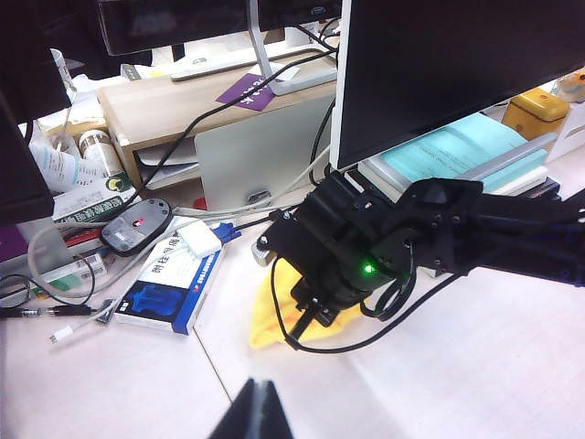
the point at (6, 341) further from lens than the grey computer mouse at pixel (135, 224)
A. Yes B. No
B. No
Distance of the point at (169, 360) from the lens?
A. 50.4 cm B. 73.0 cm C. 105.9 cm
A. 50.4 cm
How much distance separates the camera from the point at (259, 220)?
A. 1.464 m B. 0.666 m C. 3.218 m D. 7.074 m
B. 0.666 m
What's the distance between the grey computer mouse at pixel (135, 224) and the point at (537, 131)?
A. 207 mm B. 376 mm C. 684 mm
C. 684 mm
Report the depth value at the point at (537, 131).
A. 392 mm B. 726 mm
B. 726 mm
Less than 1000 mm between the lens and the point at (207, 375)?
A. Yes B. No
A. Yes
